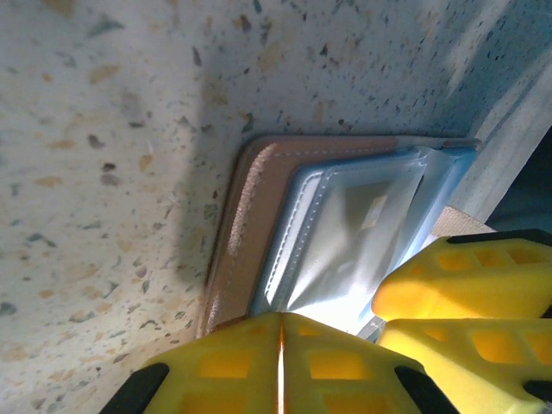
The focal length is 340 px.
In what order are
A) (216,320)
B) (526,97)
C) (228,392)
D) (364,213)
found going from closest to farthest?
(228,392) → (216,320) → (364,213) → (526,97)

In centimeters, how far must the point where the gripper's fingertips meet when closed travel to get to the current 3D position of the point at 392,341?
3.5

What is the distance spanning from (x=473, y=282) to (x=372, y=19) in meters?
0.090

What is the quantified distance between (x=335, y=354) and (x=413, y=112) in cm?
7.8

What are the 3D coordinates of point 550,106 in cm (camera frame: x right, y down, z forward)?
(29.1, -10.6, 35.1)

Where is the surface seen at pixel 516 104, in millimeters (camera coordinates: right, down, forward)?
(158, -67, 218)

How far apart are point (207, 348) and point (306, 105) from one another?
0.054 metres

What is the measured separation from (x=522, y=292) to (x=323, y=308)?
0.216 feet

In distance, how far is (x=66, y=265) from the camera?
0.048m

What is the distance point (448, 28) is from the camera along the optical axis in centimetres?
9.3

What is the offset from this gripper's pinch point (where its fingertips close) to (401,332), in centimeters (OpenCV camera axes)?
(3.5, 0.3, 0.4)

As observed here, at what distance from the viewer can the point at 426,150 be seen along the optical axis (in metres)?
0.112

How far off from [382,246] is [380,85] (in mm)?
64

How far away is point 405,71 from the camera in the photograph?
0.290ft

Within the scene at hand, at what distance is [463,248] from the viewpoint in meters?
0.125

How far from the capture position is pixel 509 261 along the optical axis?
0.116 m

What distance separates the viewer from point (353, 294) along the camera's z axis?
0.130m

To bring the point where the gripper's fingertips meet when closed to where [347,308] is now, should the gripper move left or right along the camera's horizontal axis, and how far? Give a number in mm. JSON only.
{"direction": "right", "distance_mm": 27}

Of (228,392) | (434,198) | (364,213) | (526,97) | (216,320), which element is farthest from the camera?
(526,97)

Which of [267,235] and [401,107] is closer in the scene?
[267,235]

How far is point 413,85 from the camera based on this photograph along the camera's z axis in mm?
96

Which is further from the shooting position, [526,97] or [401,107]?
[526,97]

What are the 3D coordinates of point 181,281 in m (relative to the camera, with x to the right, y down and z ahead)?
(-0.019, 0.015, 0.069)

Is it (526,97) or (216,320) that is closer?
(216,320)

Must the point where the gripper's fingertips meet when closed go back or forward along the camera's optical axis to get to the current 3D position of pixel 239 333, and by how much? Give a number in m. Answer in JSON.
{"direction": "back", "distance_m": 0.017}

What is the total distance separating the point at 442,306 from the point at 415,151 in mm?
55

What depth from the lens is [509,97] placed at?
0.193 meters
